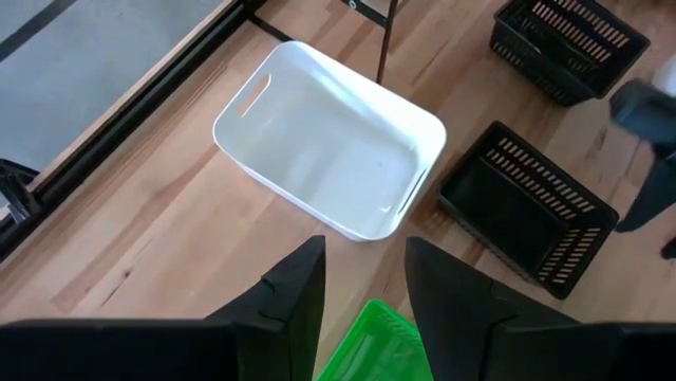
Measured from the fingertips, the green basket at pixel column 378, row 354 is 279 mm away.
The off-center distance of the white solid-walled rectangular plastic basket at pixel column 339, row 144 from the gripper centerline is 12 mm left.
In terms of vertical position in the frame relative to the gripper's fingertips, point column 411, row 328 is further down.
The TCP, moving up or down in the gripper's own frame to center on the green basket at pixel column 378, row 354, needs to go 216 mm down.
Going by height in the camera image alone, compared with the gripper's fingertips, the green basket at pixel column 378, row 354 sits lower.
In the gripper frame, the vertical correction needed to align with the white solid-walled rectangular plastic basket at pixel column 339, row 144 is 29 mm down.
